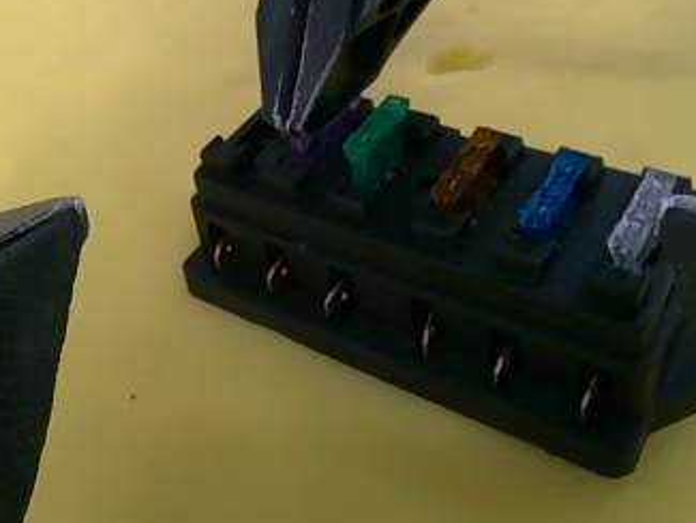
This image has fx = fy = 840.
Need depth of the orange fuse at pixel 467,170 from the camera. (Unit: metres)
0.156
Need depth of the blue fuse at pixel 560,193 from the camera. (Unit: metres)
0.149
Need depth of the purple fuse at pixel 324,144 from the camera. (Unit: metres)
0.169
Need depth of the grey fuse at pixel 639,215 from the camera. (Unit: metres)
0.142
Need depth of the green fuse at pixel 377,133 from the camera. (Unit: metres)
0.163
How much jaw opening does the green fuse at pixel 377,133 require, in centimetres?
1.0
